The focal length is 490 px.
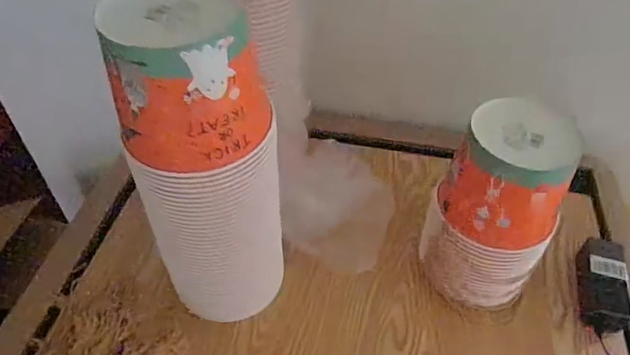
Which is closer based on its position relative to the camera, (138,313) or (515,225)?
(515,225)

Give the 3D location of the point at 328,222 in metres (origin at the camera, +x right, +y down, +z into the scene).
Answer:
(0.021, 0.072, 0.794)

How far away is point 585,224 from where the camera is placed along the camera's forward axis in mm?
825

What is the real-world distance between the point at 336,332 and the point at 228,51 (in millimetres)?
427

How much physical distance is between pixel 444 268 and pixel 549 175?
0.212 meters

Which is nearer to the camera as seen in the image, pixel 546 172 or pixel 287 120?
pixel 546 172

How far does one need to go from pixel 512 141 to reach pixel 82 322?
593mm

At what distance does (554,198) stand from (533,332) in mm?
219

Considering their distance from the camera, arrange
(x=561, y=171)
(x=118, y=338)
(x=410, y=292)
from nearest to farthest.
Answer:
1. (x=561, y=171)
2. (x=118, y=338)
3. (x=410, y=292)

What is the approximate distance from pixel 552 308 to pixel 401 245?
0.228m

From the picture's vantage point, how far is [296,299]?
2.339 ft

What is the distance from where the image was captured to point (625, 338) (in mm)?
673

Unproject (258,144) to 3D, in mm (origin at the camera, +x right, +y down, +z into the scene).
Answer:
(-58, -34, 500)

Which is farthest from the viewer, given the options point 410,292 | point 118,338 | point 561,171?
point 410,292

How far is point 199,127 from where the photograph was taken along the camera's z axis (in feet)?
1.437

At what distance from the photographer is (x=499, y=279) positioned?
2.234 ft

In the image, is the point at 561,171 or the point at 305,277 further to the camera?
the point at 305,277

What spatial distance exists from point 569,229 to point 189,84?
690 mm

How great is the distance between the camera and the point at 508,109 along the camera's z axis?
59.2 centimetres

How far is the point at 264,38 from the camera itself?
72.9 centimetres

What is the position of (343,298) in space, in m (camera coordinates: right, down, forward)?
(0.041, 0.174, 0.711)

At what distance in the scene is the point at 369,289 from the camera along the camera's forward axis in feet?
2.348

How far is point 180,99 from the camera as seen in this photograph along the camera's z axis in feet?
1.364
